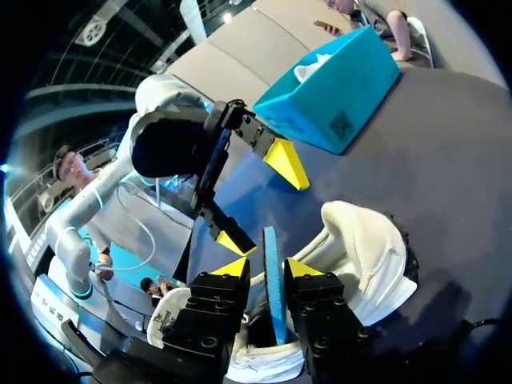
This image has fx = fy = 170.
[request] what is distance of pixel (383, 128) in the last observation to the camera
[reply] 0.22 m
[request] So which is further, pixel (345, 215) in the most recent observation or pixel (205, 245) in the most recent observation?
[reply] pixel (205, 245) in the most recent observation
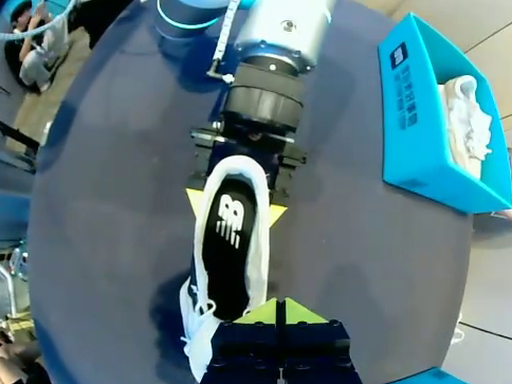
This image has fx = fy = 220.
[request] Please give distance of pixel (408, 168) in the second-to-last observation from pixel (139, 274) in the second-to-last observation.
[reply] 2.75 m
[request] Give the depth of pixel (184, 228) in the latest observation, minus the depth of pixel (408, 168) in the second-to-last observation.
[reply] 0.13 m
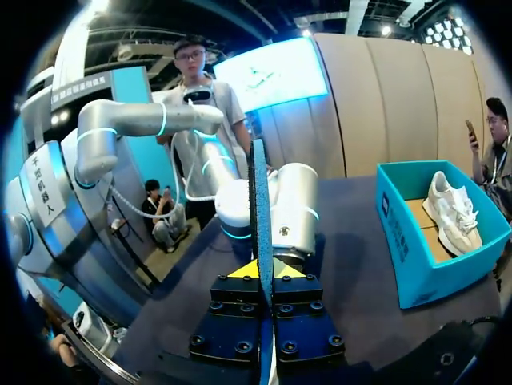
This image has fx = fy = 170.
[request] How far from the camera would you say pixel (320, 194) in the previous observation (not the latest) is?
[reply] 0.32 m
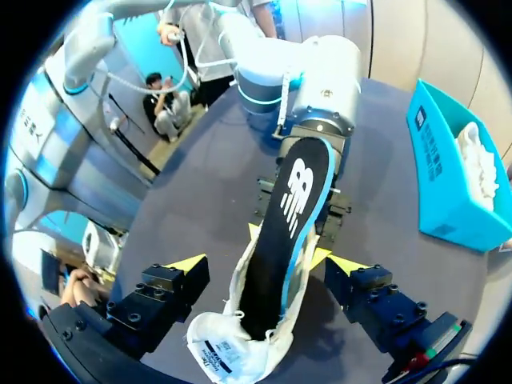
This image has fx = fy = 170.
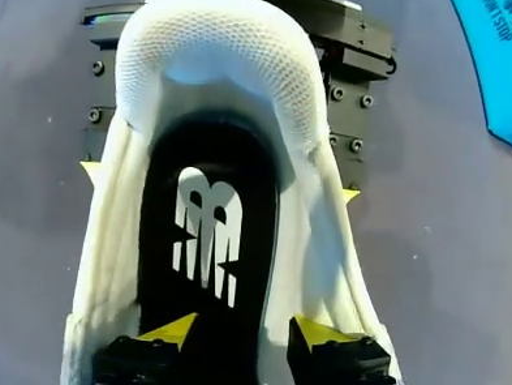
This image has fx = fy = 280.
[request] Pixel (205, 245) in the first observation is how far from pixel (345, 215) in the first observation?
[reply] 0.59 m
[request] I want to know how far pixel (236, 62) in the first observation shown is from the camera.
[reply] 1.50 m
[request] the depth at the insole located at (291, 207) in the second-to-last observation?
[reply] 0.13 m
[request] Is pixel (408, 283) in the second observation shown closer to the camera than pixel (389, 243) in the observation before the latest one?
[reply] no
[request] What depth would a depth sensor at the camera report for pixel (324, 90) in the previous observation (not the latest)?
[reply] 0.18 m
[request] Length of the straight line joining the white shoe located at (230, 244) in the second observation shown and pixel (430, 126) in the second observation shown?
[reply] 0.32 m
